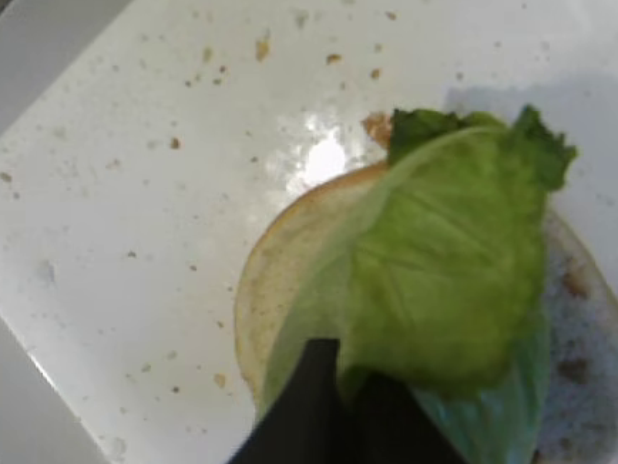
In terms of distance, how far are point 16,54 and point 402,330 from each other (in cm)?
12.9

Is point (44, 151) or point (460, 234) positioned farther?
point (44, 151)

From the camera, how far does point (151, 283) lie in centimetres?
19.1

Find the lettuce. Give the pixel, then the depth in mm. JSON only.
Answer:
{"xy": [452, 259], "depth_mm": 100}

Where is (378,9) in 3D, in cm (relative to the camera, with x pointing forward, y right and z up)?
(15.6, 1.6, 5.1)

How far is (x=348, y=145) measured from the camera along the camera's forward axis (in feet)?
0.543

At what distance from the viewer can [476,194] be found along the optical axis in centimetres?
10.4

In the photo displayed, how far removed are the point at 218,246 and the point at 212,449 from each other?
0.190 feet

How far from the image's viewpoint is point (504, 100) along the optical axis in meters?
0.152

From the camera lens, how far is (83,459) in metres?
0.206

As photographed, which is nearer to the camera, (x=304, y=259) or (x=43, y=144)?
(x=304, y=259)

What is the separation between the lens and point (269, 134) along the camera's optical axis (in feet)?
0.561

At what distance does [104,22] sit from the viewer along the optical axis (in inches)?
6.96

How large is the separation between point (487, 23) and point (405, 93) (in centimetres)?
2.4

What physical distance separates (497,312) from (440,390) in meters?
0.014

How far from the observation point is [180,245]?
186 mm

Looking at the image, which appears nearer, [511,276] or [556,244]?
[511,276]

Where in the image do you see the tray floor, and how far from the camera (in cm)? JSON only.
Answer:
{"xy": [104, 168], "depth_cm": 18.8}

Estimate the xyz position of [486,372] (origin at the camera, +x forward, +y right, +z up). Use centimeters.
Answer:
(10.1, 2.6, -2.0)
